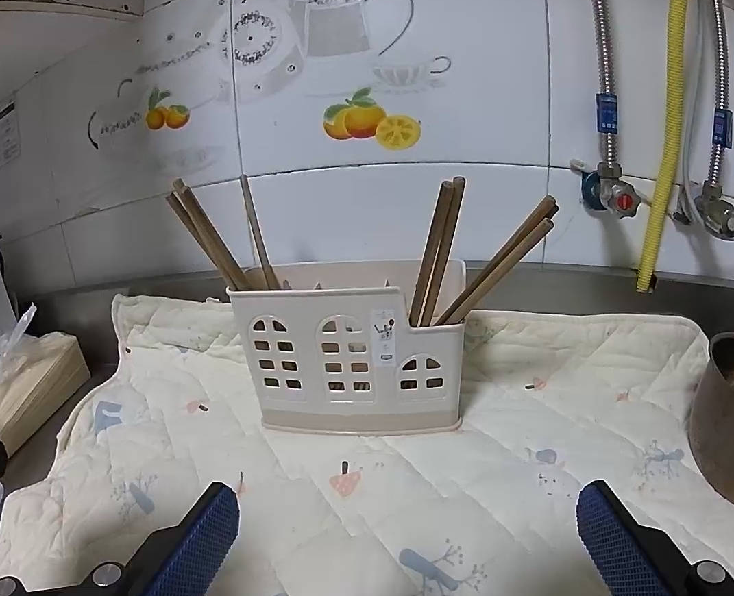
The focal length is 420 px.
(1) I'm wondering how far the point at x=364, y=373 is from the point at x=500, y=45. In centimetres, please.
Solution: 34.8cm
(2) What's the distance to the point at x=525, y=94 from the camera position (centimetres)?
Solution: 37.3cm
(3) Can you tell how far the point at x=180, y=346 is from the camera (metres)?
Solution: 0.495m
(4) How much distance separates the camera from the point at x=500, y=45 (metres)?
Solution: 0.357m
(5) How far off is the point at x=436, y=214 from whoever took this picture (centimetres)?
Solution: 24.5cm
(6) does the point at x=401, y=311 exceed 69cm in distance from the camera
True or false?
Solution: False
